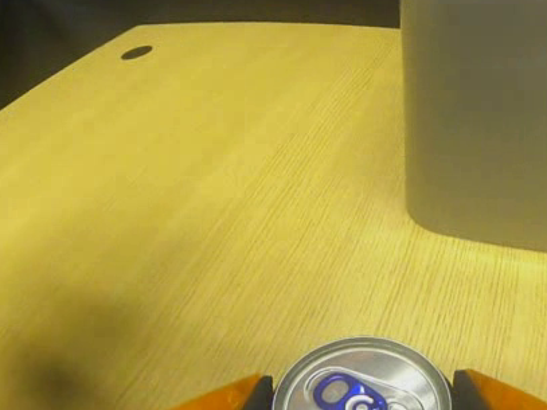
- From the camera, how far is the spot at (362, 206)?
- About 0.323 m
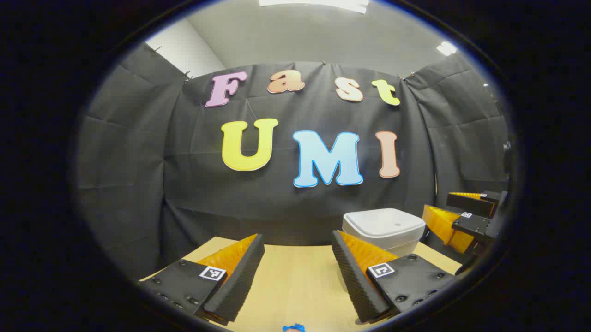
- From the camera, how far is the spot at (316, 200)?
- About 0.774 m
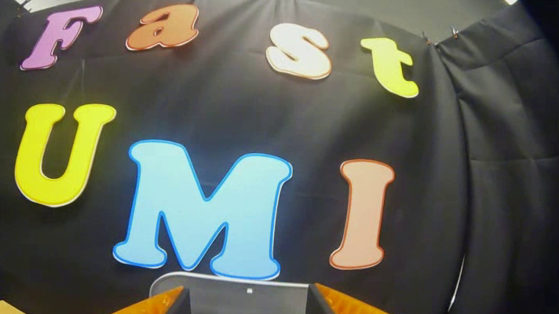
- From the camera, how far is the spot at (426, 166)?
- About 0.633 m
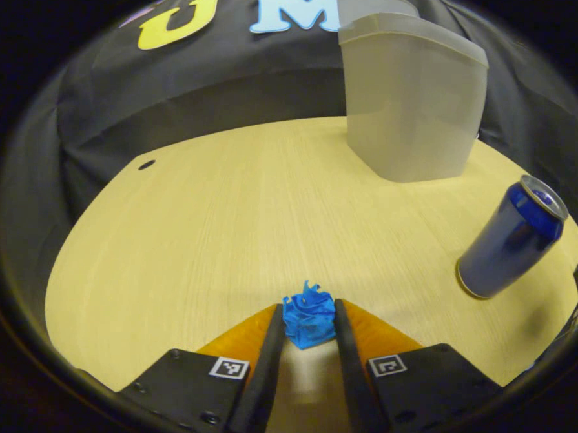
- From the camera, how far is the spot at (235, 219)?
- About 0.268 m
